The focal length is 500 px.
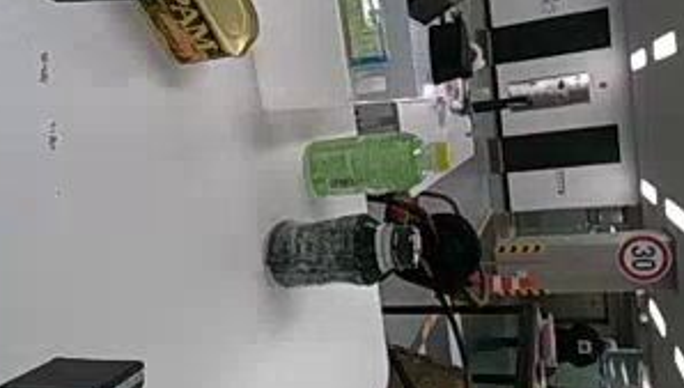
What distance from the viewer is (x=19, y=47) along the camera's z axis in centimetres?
26.2

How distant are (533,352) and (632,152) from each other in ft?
26.251

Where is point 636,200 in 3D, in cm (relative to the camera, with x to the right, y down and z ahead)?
(517.9, 12.6, 832.0)

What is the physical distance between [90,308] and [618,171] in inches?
373.53

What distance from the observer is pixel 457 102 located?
73.98 inches

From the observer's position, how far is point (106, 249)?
0.303 meters

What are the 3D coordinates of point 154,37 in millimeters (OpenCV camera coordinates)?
(-127, -107, 348)

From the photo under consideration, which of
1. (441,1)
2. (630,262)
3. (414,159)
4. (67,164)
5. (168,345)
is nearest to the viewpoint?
(67,164)

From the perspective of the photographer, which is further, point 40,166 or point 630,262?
point 630,262

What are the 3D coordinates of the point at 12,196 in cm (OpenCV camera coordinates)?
(-15.9, 0.1, 25.5)

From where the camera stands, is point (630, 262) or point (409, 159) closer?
point (409, 159)

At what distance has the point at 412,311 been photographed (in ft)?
7.328

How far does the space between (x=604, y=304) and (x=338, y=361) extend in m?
10.410

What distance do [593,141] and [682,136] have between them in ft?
9.143

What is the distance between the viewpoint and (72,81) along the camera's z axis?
0.945 ft

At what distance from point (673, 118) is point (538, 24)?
3245mm

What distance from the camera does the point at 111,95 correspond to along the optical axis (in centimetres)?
31.3

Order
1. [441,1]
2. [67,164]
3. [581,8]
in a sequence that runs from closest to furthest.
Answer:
[67,164]
[441,1]
[581,8]

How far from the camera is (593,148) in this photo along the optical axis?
27.664 ft

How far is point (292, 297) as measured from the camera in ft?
1.627

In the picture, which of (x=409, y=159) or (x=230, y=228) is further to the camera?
(x=409, y=159)

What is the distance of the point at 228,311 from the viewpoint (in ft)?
1.318

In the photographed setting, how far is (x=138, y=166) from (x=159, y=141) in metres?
0.026
